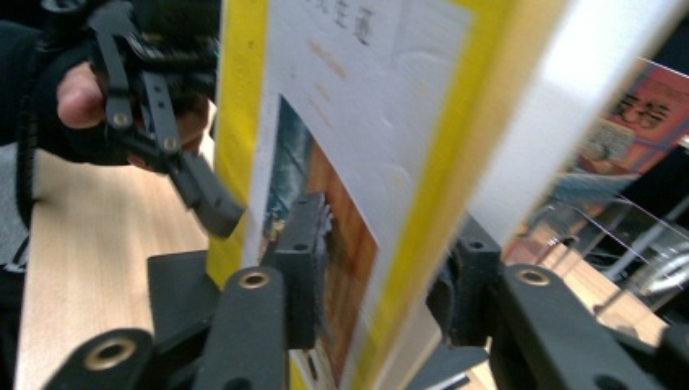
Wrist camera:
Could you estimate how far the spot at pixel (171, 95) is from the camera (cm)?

about 19.0 cm

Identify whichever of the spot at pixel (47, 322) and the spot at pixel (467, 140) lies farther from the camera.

the spot at pixel (47, 322)

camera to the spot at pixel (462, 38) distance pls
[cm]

about 7.0 cm

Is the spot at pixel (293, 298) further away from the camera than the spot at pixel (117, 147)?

no

